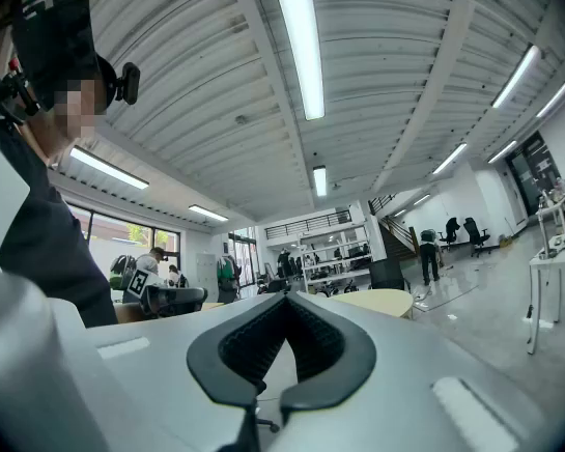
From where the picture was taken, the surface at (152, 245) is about 11.6 feet away.
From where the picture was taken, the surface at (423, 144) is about 7.8 feet away.
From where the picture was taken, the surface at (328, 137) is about 7.0 feet away.
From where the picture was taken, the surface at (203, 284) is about 13.9 feet away.
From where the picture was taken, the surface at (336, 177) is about 11.4 feet away.
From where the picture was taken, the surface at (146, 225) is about 11.2 feet away.
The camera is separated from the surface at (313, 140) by 7.1 feet.
